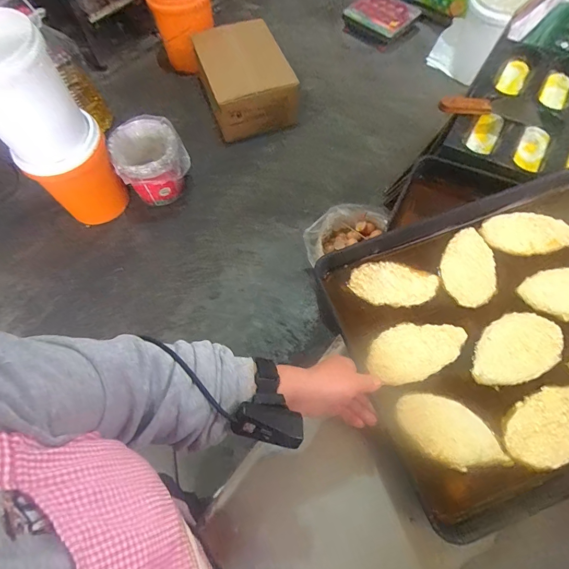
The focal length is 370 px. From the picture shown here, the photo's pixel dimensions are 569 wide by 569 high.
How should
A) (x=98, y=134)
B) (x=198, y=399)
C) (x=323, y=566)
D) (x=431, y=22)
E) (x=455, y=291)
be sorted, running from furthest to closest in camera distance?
1. (x=431, y=22)
2. (x=98, y=134)
3. (x=455, y=291)
4. (x=323, y=566)
5. (x=198, y=399)

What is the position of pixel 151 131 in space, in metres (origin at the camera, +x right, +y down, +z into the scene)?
(-0.528, -0.603, 1.478)

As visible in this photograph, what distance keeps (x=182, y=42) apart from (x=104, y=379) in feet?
7.10

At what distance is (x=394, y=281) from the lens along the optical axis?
59.1cm

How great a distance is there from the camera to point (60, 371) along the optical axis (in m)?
0.28

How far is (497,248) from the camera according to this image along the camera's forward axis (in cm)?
61.3

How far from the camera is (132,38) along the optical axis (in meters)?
1.88

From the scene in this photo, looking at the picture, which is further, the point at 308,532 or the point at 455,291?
the point at 455,291

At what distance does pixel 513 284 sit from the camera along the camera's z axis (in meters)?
0.58

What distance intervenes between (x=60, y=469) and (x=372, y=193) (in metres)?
1.61

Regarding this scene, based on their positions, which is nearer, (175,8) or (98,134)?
(98,134)

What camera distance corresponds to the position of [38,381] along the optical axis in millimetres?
251

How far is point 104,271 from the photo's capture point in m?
1.51

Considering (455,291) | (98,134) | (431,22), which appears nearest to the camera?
(455,291)

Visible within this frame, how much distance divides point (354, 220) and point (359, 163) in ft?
1.87

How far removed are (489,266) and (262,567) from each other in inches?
21.73

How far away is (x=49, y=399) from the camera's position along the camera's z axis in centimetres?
25.5

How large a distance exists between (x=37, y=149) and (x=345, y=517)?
134.3cm

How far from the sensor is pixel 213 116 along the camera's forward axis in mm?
1707

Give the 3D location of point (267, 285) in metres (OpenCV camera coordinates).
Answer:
(-0.068, 0.004, 1.472)

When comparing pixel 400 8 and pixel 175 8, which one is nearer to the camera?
pixel 175 8

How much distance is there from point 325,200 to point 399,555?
1370 millimetres

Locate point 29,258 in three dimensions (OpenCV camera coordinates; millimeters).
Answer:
(-1054, -108, 1533)
